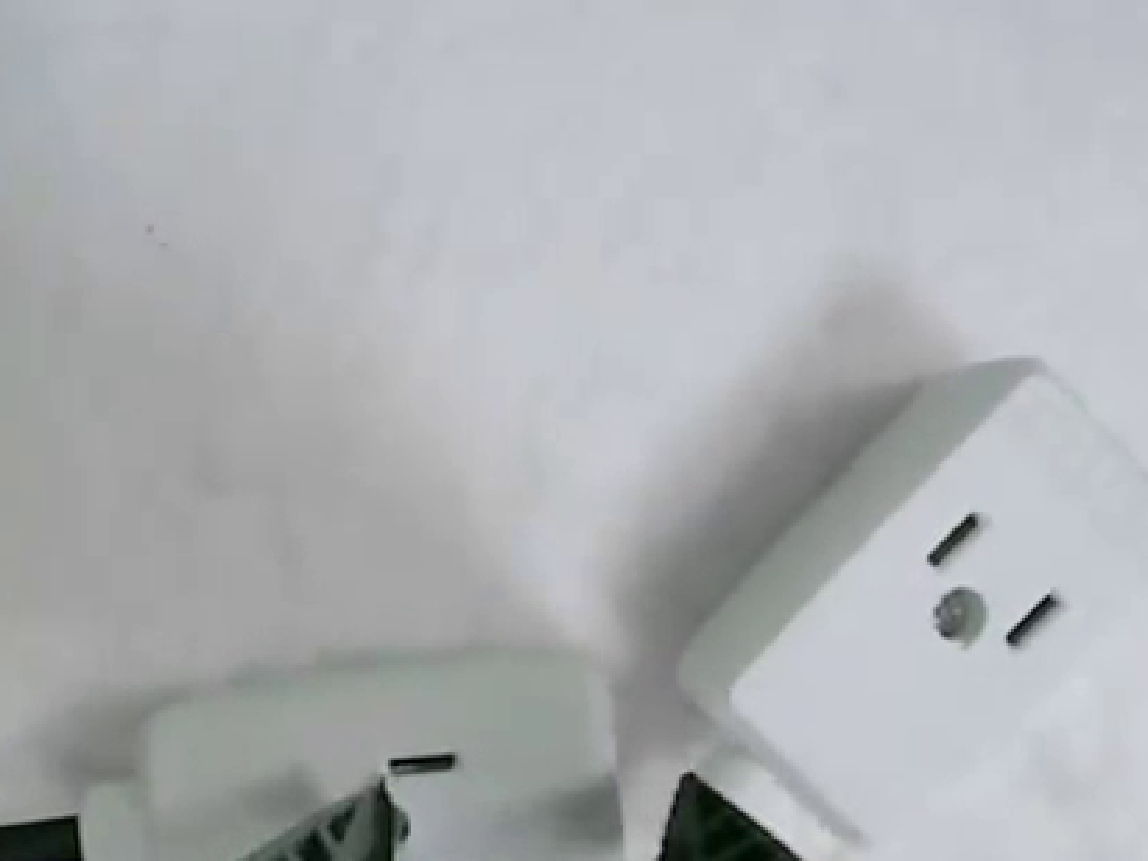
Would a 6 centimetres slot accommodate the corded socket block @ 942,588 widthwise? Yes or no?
yes
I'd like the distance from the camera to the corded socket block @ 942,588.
Around 0.124 metres.
